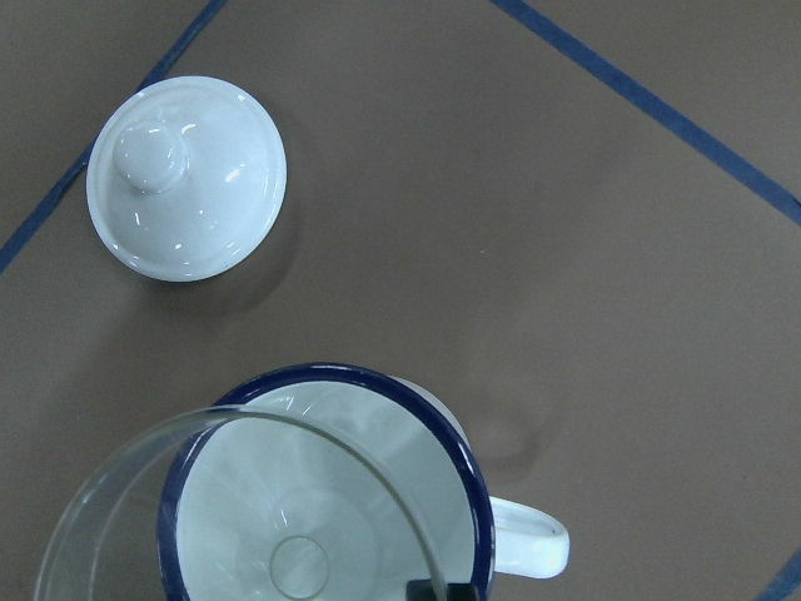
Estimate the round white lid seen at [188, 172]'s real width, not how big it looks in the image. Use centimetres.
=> The round white lid seen at [188, 172]: about 10.4 cm.
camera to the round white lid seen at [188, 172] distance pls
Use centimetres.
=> Approximately 27.7 cm.
